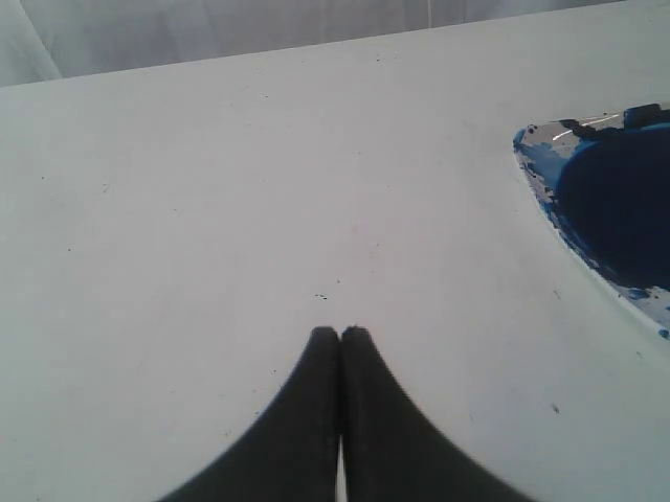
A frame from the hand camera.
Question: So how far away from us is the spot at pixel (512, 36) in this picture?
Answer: Approx. 582 mm.

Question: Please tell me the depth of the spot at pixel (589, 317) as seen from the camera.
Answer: Approx. 274 mm.

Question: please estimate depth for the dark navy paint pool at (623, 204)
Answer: Approx. 328 mm.

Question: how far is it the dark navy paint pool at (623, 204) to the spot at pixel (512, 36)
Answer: Approx. 323 mm.

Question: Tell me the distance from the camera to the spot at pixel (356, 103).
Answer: Approx. 502 mm.

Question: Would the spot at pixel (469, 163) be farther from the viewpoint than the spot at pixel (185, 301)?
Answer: Yes.

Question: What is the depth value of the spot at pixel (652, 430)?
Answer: Approx. 225 mm.

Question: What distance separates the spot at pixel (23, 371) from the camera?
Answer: Approx. 292 mm.

